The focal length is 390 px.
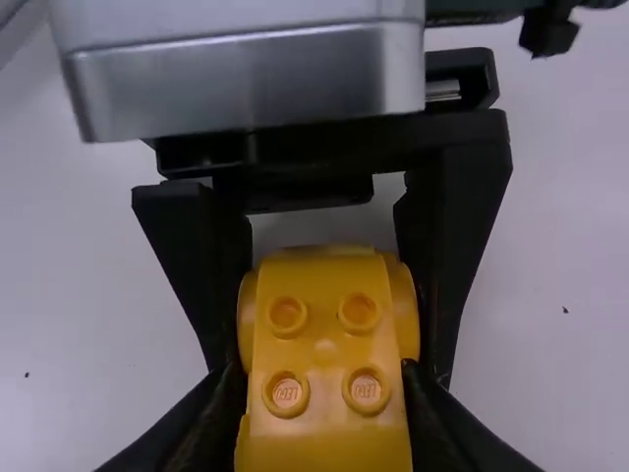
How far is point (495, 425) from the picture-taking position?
12.3 cm

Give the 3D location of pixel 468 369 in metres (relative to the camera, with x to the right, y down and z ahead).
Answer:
(0.053, 0.045, 0.134)

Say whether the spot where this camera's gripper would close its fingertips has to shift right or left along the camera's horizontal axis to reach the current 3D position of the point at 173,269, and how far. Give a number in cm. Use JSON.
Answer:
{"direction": "left", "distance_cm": 3.9}

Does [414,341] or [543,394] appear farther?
[543,394]

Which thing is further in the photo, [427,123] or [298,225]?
[298,225]

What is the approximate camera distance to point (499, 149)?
0.300ft

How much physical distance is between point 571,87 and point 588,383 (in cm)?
16.8

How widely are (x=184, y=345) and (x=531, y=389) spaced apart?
125 mm

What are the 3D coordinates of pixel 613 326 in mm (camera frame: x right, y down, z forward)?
(107, 31, 137)

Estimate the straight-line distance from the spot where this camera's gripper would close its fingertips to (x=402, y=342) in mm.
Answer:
23

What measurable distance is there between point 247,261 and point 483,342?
9.0cm

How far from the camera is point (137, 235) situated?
183 mm

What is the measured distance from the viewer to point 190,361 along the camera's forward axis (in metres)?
0.145

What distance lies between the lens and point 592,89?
21.1 cm

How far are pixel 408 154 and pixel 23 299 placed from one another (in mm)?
175

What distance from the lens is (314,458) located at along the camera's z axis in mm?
78

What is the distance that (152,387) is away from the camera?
14.0cm

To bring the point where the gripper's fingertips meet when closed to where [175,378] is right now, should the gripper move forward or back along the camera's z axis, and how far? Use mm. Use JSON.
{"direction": "forward", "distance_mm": 47}

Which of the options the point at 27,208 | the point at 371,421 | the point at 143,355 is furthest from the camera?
the point at 27,208

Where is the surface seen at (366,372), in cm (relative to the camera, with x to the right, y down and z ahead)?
(1.1, 2.8, 8.3)

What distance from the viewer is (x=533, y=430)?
0.121 m

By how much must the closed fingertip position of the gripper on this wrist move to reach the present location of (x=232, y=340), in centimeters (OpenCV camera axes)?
(-2.5, -0.6, 1.7)

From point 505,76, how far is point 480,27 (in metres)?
0.057

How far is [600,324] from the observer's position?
5.42 inches

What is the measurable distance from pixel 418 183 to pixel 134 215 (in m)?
0.143

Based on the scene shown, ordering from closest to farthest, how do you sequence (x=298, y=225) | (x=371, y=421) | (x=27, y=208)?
(x=371, y=421) → (x=298, y=225) → (x=27, y=208)

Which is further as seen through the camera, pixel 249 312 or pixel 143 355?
pixel 143 355
